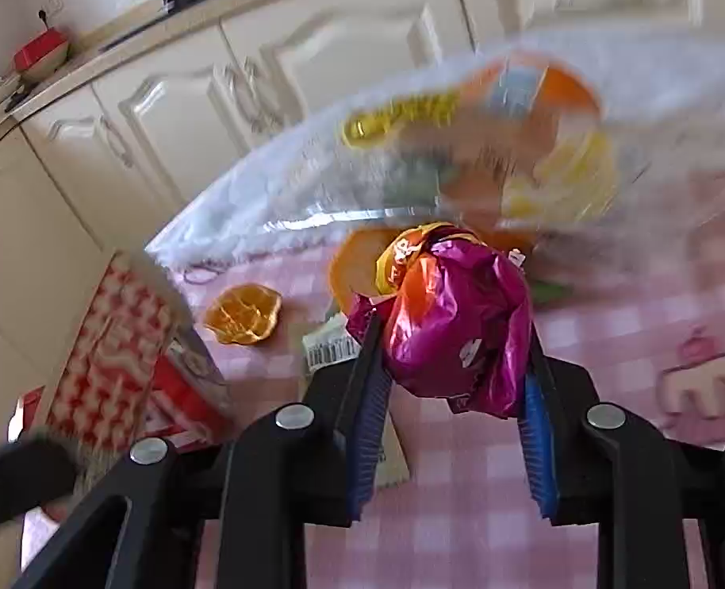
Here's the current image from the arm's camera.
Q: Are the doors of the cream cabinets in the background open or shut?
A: They are shut.
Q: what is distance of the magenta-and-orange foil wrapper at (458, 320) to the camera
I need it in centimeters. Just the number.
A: 9.8
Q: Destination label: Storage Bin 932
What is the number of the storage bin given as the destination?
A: 932
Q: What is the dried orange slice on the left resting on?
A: A pink and white checked tablecloth.
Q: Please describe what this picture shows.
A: A black gripper with blue pads holds a crumpled, shiny wrapper above a checked tablecloth bearing a dried orange slice, a small packet and clear plastic packaging, with cream kitchen cabinets behind.
